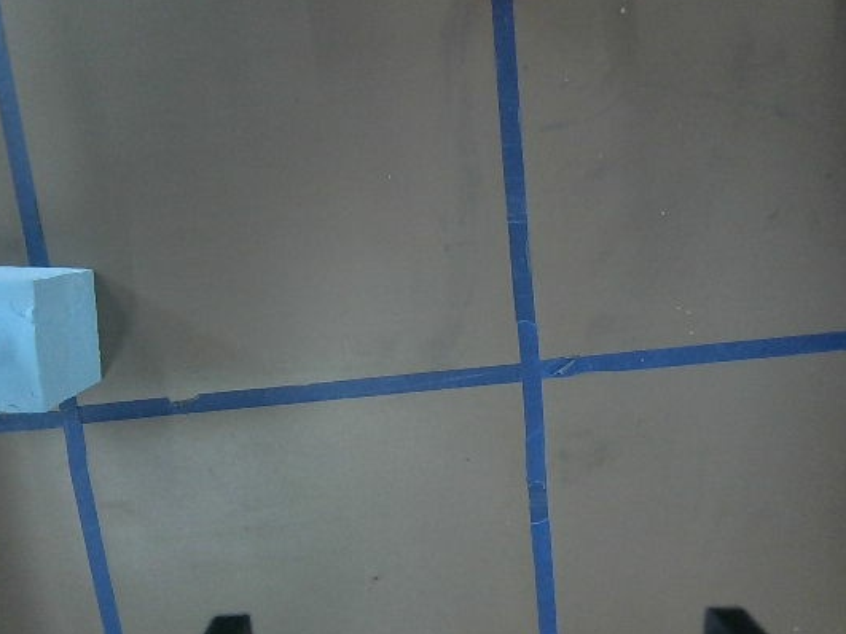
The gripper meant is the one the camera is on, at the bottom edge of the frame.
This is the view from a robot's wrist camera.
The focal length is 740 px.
Operator: How far is the block at pixel x=13, y=325 displaced sideways from the gripper fingers, in cm?
Robot: left: 19.0
Operator: Is the block at pixel x=13, y=325 still farther away than 40 centimeters along the line the tool tip is pointing?
Robot: No.
Operator: Find how much the block at pixel x=13, y=325 is above or below the end effector axis, per the wrist camera. In cm, please.
Robot: up: 5.5
